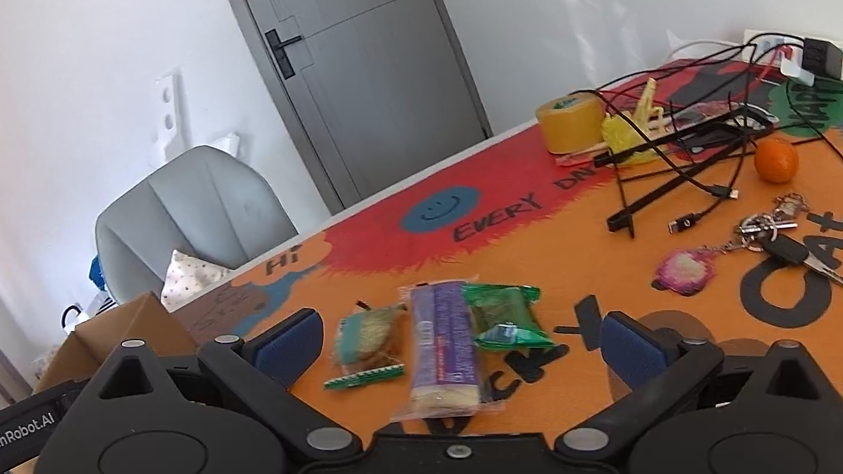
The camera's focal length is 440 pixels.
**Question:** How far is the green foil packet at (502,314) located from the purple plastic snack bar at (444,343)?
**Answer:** approx. 4cm

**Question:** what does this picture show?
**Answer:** it shows a gripper over a colorful painted table with small wrapped packets, cables, keys and other bits on it.

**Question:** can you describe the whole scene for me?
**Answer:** a gripper with two dark jaws is reaching over a brightly painted orange and red table with a few wrapped packets in the middle. further back on the table there's a tangle of black cables, a roll of yellow tape, a small orange fruit and some keys with a pink keychain. behind the table are a grey chair, white walls and a grey door.

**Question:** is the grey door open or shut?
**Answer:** it's shut.

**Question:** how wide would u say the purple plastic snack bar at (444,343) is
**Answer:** approx. 4cm

